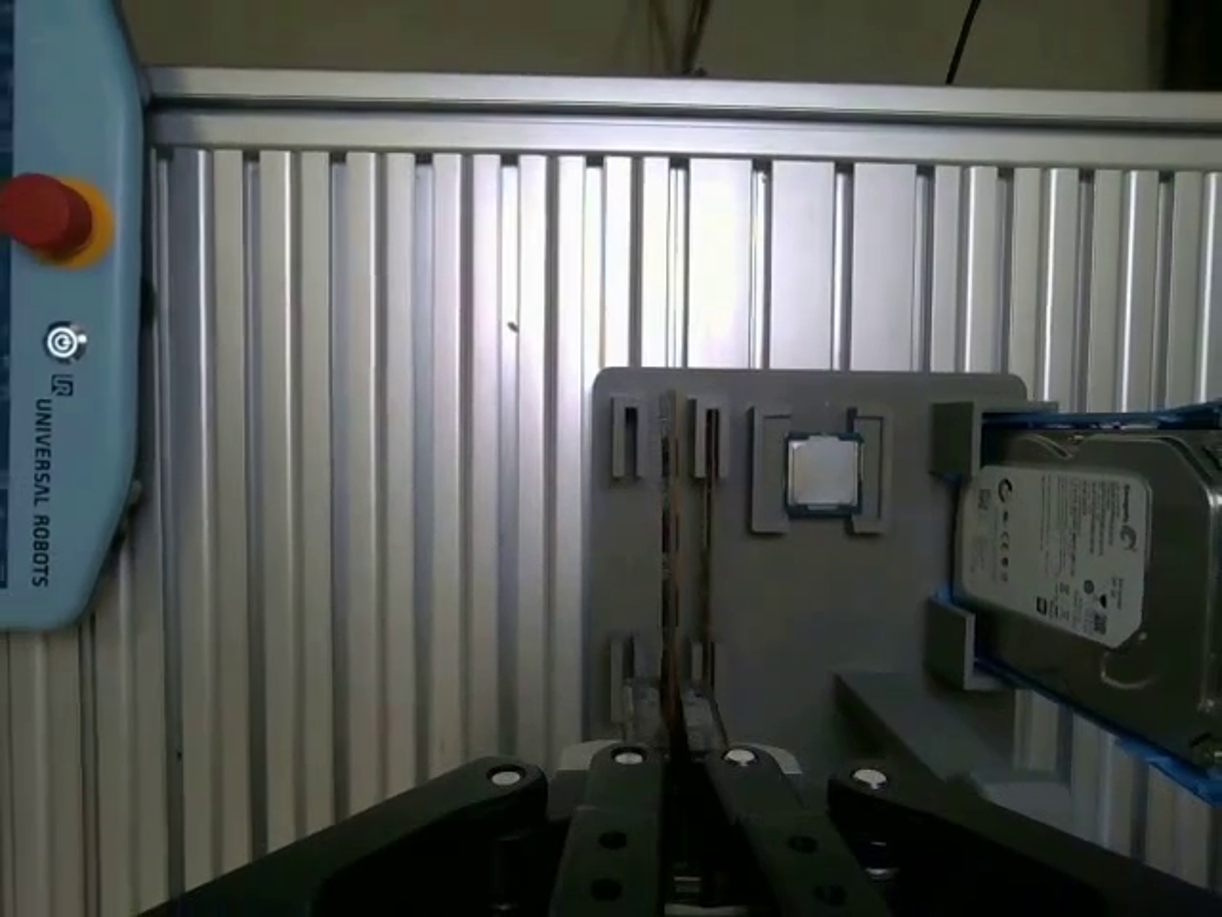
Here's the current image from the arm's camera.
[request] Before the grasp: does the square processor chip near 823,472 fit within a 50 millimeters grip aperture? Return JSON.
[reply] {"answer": true}
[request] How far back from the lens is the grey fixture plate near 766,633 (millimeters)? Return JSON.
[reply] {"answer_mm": 356}
